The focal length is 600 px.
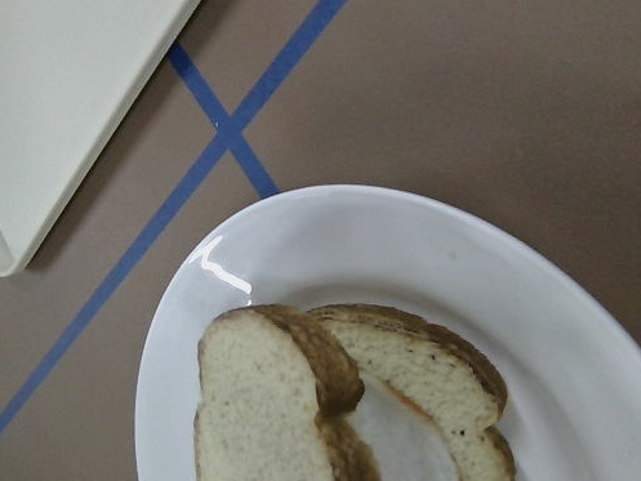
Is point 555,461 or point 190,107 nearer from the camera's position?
point 555,461

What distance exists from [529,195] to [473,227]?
38 mm

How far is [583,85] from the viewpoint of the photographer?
18.6 cm

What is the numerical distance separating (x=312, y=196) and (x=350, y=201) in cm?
1.5

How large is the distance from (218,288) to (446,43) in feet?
0.419

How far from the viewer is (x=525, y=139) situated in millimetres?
197

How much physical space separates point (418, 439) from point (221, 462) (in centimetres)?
6.6

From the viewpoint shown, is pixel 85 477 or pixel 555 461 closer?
pixel 555 461

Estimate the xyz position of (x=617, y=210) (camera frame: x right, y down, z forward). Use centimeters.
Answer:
(9.0, -0.9, 18.3)

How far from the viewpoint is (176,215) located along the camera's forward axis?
0.296 meters

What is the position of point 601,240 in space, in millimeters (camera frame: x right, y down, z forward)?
(87, 0, 186)

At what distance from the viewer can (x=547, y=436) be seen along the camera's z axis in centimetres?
18.8

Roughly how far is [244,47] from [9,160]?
0.210 meters

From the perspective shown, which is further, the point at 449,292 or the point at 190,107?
the point at 190,107

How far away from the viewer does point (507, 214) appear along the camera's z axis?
202 millimetres

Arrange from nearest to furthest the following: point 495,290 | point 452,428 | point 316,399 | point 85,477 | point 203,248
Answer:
1. point 316,399
2. point 495,290
3. point 452,428
4. point 203,248
5. point 85,477

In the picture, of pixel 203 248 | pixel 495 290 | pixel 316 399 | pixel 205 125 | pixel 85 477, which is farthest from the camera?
pixel 85 477

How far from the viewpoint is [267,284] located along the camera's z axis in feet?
0.767

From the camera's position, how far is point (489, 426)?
19.0 cm

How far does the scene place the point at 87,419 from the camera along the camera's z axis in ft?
1.166

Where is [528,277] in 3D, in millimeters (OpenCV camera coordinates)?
(57, 10, 165)

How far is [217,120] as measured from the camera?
274 mm

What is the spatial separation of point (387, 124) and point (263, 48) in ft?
0.230
